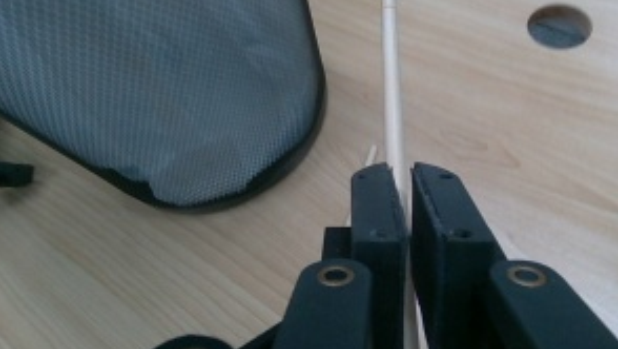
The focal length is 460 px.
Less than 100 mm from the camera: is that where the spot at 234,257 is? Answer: no
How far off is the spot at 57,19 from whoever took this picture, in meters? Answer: Maybe 0.196 m.
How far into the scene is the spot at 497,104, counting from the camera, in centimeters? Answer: Estimated at 33.2 cm.
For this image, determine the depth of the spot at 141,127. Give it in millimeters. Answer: I'd say 262 mm.
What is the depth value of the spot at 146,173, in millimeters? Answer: It's about 301 mm away.
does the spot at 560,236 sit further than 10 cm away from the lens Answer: yes
